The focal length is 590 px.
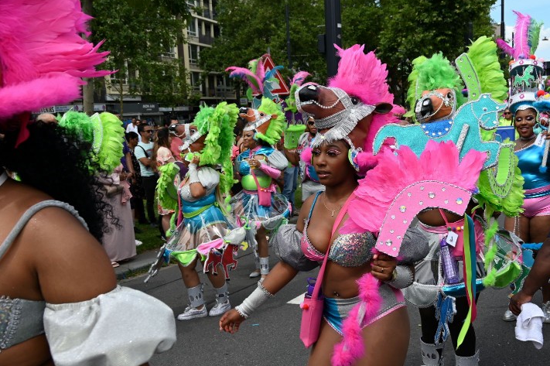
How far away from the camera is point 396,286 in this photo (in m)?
2.70

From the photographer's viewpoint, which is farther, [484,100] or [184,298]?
[184,298]

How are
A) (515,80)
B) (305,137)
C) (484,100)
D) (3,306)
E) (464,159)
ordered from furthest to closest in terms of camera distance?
(305,137), (515,80), (484,100), (464,159), (3,306)

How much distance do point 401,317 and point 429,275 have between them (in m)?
1.02

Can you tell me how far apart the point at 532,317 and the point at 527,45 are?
449cm

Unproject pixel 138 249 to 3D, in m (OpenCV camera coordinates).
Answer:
(-2.19, 1.08, 9.69)

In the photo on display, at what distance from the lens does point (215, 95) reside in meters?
67.2

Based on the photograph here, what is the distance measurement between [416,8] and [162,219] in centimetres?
1042

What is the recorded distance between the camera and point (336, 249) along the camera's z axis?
2722 mm

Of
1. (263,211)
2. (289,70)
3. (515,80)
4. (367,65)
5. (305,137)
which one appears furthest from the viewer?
(289,70)

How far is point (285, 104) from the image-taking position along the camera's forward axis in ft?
30.0

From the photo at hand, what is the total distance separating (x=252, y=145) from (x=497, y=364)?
4.23m

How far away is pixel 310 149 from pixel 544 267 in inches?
52.3

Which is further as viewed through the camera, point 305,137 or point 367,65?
point 305,137

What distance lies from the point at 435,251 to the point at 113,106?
1836 inches

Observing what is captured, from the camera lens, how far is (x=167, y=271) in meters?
8.54

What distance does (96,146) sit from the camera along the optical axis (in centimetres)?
493

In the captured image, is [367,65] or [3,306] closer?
[3,306]

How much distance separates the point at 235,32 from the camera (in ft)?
122

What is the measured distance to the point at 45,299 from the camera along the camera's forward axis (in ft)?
4.88

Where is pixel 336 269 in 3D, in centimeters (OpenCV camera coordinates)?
(29, 41, 276)

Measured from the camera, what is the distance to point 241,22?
120ft

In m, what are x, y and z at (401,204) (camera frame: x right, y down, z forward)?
(0.55, 0.09, 2.52)
